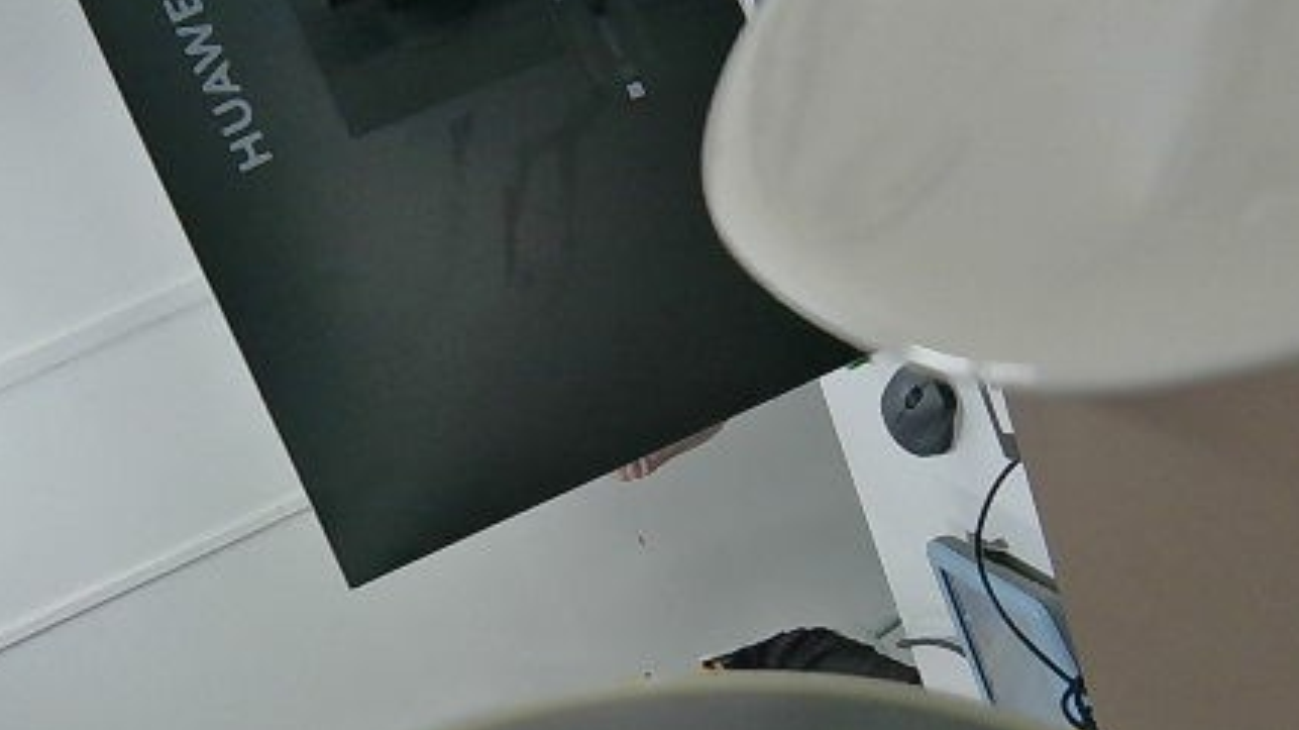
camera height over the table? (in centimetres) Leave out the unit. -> 26.5
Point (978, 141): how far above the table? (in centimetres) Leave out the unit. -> 21.6
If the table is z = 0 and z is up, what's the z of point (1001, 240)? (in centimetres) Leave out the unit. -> 22.2
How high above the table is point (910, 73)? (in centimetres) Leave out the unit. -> 21.5
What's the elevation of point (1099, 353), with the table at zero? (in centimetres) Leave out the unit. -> 22.4
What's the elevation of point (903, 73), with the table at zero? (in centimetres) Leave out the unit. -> 21.5
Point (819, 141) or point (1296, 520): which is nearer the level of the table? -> point (1296, 520)
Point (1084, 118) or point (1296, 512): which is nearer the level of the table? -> point (1296, 512)
